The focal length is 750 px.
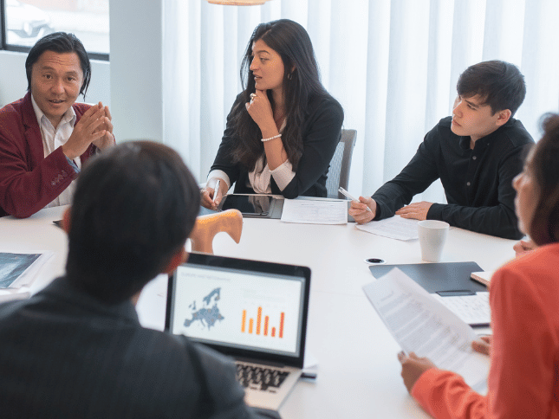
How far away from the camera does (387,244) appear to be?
220 cm

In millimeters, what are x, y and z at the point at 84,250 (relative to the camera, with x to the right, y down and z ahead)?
(-229, 49, 864)

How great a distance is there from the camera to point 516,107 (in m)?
2.49

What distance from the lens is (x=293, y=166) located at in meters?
2.78

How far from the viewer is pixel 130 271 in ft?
2.87

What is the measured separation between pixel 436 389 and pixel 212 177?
1.65 m

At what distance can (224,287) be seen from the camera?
4.64ft

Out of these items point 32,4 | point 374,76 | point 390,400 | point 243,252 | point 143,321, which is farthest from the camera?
point 32,4

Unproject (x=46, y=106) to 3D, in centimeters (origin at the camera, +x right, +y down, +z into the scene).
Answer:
(-79, -35, 249)

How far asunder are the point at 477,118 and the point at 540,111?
0.77 meters

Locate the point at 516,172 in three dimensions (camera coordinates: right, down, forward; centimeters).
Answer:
(72, -11, 239)

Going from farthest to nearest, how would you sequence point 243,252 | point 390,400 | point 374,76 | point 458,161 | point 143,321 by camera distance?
1. point 374,76
2. point 458,161
3. point 243,252
4. point 143,321
5. point 390,400

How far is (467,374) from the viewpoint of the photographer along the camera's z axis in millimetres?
1456

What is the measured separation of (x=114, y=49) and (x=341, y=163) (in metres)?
1.75

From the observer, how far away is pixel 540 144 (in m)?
1.25

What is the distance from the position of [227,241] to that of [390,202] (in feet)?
2.06

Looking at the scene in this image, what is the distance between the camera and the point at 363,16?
3.40 metres

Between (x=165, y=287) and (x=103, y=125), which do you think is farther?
(x=103, y=125)

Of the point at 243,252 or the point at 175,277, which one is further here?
the point at 243,252

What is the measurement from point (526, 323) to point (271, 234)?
1.14 meters

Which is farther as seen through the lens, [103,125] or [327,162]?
[327,162]

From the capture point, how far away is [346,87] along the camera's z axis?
3.49 m

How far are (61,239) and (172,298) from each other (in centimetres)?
81
